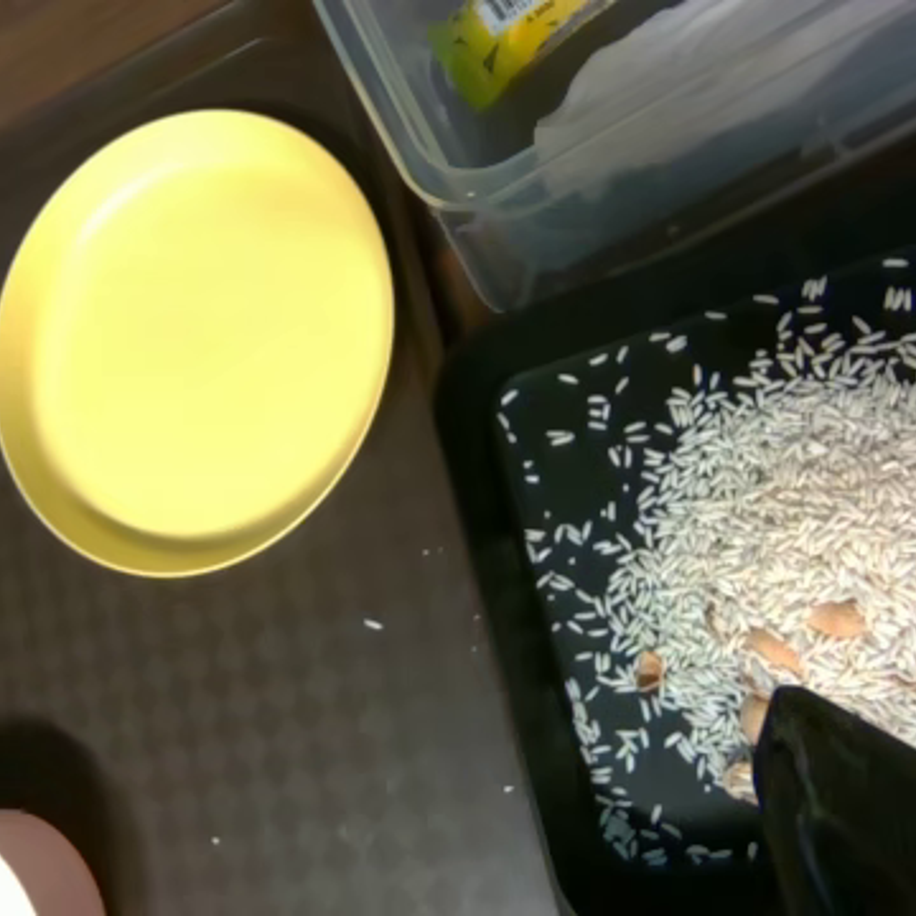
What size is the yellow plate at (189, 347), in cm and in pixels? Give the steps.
Real size ≈ 18.6 cm
Edge pixels: (85, 554), (296, 131)
Size in the image = √((296 − 85)² + (554 − 131)²) = 473 px
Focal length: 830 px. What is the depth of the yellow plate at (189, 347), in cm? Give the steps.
Distance from the camera = focal length × real size / size in the image = 830 × 18.6 / 473 = 32.6 cm
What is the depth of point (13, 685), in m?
0.359
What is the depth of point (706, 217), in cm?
26.5
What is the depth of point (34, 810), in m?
0.348
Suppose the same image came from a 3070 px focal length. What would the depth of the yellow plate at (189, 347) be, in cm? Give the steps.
Distance from the camera = focal length × real size / size in the image = 3070 × 18.6 / 473 = 120.7 cm
